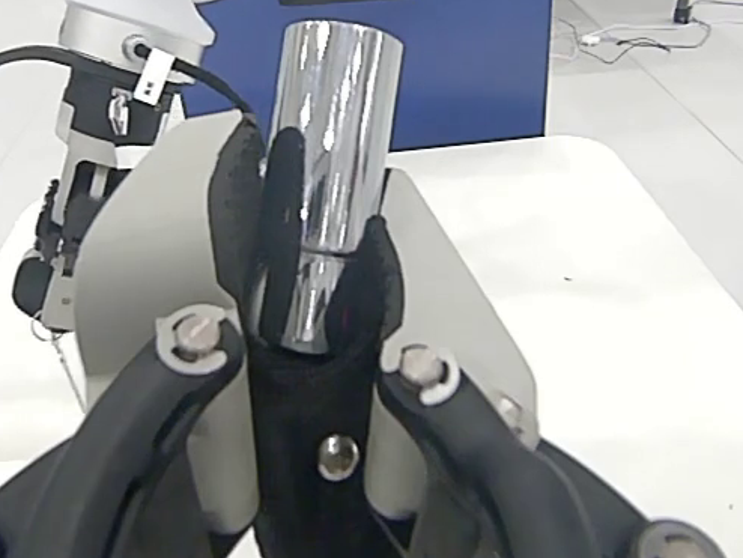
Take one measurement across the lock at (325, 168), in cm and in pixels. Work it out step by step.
True size: about 5.7 cm
Opposite edges: (301, 349), (345, 23)
Apparent size = sqrt((345 - 301)^2 + (349 - 23)^2) = 329 px
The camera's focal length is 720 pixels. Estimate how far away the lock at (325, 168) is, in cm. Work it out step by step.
Depth = focal length * true size / apparent size = 720 * 5.7 / 329 = 12.5 cm
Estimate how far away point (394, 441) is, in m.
0.091
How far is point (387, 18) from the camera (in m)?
0.743
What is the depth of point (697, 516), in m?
0.376
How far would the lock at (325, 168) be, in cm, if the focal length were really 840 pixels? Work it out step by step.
Depth = focal length * true size / apparent size = 840 * 5.7 / 329 = 14.6 cm
